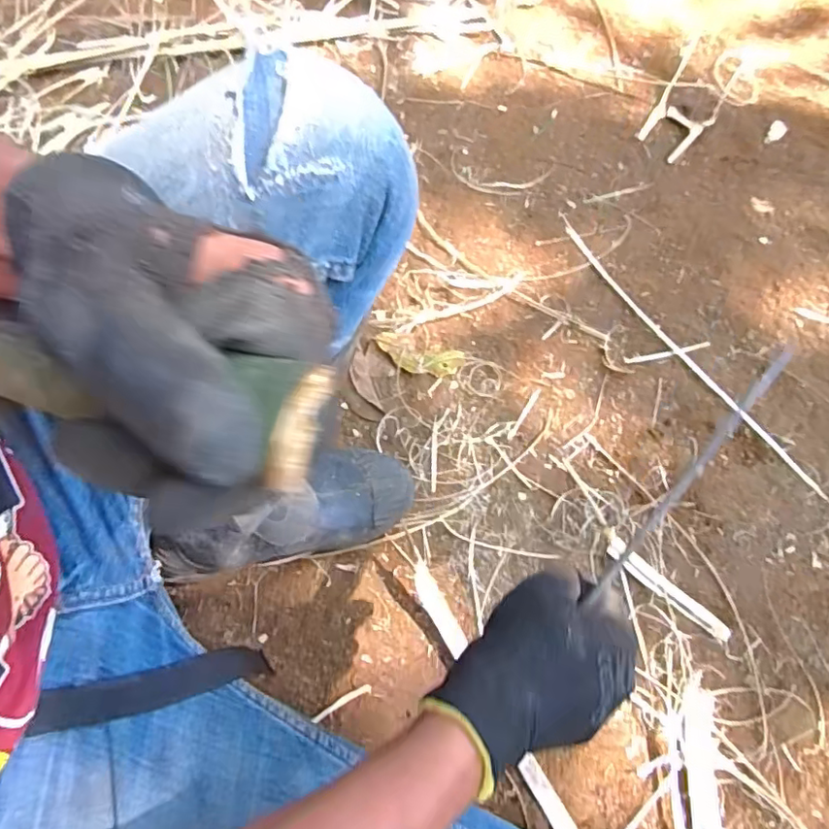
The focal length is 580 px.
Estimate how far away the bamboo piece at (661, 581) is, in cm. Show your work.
Opposite edges: (608, 542), (728, 641)
Actual size ≈ 16.2 cm
Size in pixels = √((728 − 608)² + (641 − 542)²) = 156 px
Distance from the camera = focal length × actual size / size in pixels = 580 × 16.2 / 156 = 60.2 cm
